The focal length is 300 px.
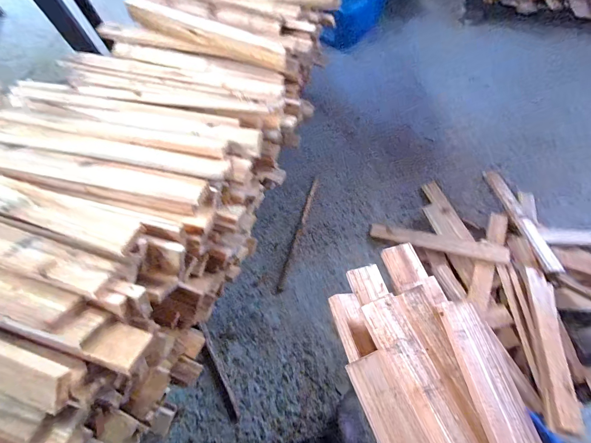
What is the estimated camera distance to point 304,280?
45.72 inches

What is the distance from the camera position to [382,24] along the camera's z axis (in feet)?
5.879

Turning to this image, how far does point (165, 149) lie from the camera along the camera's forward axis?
588 millimetres

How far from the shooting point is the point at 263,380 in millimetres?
1023

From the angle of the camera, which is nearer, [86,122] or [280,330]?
[86,122]

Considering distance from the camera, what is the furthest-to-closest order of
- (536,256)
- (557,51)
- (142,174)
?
(557,51)
(536,256)
(142,174)

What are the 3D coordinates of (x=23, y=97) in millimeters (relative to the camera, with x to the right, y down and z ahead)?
(-601, -274, 657)

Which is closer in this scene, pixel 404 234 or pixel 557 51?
pixel 404 234

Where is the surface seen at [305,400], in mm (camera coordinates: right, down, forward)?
(32, 601, 995)

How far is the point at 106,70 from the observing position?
2.428 ft

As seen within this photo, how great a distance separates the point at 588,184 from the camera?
1.334 m

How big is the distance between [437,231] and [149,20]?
47.66 inches

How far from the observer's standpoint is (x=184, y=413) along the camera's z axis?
96.9cm

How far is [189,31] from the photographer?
33.71 inches

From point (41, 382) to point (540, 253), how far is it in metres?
1.398

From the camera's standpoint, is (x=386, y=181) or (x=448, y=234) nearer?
(x=448, y=234)

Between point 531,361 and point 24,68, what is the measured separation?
2.645 metres

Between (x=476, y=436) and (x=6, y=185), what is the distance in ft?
2.489

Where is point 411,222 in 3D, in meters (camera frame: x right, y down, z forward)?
(0.486, 0.002, 1.247)

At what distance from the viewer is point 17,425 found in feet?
1.171

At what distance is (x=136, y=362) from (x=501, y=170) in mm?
1598

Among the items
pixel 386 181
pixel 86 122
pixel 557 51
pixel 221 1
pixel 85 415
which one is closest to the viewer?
pixel 85 415

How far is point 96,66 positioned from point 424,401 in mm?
968
